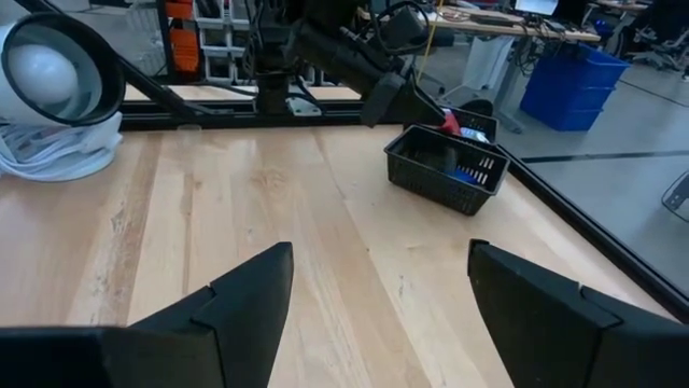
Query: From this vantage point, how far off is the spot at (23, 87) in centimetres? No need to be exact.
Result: 34
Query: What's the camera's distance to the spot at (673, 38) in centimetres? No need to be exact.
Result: 421
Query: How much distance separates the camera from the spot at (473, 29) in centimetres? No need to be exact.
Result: 216
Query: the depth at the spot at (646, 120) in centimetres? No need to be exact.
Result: 345
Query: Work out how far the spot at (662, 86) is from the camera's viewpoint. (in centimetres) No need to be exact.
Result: 427
